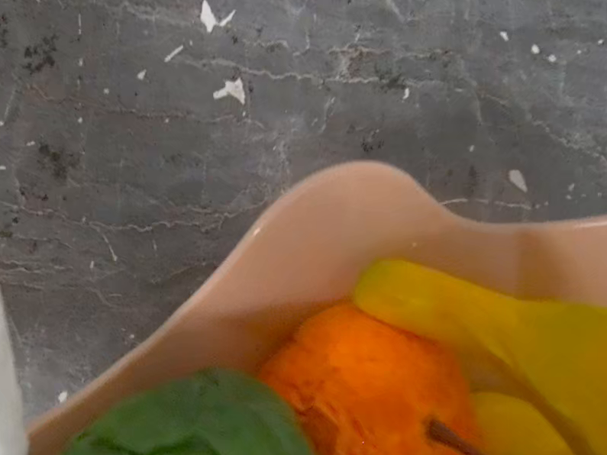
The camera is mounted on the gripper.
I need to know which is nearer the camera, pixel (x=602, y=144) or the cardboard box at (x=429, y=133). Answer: There isn't a cardboard box in this view.
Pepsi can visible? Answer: no
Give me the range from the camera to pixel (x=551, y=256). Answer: Depth: 5.9in.
